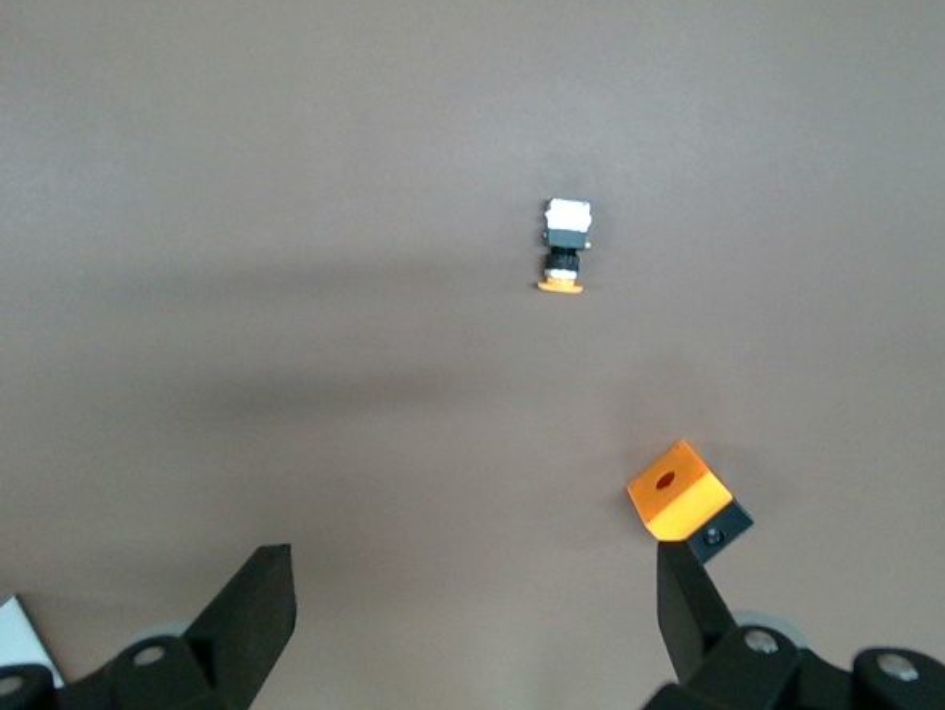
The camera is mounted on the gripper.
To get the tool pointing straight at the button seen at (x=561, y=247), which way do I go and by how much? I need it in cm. Move the gripper 5.2 centimetres right and 8.5 centimetres up.
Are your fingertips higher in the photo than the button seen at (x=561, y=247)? No.
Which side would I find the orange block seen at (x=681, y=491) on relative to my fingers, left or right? The orange block seen at (x=681, y=491)? right.
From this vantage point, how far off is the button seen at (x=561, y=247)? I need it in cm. 52.5 centimetres or so.
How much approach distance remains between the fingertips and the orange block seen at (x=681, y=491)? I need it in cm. 34.9 centimetres along the approach axis.
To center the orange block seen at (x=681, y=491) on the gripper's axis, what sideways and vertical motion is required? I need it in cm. The sideways and vertical offset from the gripper's axis to the orange block seen at (x=681, y=491) is 15.4 centimetres right and 12.0 centimetres down.
